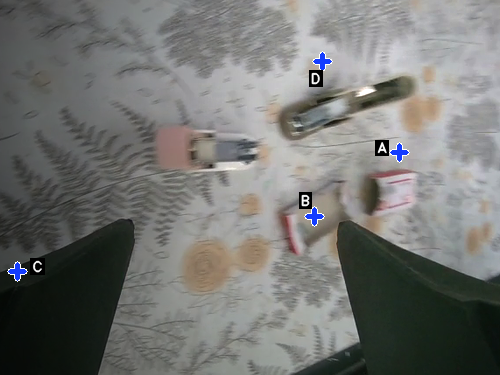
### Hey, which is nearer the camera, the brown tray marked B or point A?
the brown tray marked B

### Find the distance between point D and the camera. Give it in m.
approx. 0.304 meters

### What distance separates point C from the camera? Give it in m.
approx. 0.089 meters

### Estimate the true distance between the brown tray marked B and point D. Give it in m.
approx. 0.139 meters

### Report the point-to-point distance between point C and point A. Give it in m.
approx. 0.365 meters

